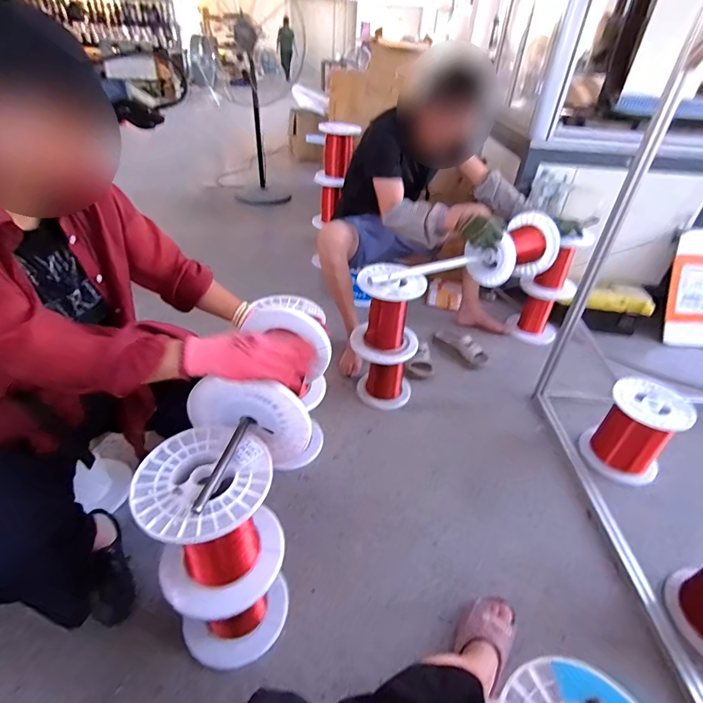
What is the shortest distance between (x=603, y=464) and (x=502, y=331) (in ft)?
2.24

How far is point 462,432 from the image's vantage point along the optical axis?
1.28 metres

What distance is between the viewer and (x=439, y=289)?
191.4 centimetres

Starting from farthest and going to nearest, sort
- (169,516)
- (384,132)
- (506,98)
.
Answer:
1. (506,98)
2. (384,132)
3. (169,516)

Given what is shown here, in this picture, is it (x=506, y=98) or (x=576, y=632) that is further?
(x=506, y=98)

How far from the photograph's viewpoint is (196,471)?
1.988 feet

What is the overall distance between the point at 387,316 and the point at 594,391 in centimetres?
73.5

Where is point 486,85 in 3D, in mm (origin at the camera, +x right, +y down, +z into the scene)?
(459, -903, 1359)

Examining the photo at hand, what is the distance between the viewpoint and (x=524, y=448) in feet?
4.04

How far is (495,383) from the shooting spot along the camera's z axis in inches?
56.37

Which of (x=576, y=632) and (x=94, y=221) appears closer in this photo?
(x=94, y=221)

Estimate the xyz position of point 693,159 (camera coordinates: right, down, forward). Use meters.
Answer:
(1.351, -0.756, 1.578)

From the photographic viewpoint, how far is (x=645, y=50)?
1.50 metres

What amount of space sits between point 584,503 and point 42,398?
4.234 ft

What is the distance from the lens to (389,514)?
3.424ft

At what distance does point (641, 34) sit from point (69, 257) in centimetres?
203.8

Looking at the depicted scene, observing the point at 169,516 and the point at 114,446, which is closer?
the point at 169,516

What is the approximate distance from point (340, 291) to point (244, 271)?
1.09 m

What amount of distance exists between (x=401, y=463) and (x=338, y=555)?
323mm

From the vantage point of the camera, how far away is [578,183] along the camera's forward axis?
1543 millimetres

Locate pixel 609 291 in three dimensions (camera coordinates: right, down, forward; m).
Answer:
(1.070, -0.248, 1.659)

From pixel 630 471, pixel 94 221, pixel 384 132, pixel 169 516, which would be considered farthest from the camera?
pixel 384 132

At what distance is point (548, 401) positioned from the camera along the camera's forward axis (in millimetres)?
1348
